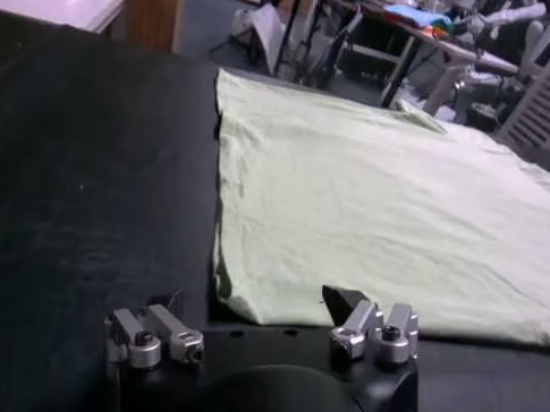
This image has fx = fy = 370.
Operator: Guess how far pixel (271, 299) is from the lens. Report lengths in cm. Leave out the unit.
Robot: 24.3
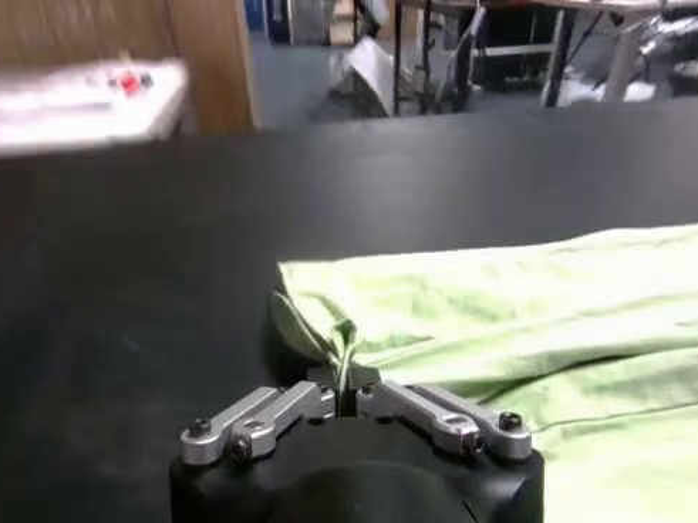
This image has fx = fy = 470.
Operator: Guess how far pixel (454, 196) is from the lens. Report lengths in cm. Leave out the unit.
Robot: 40.0
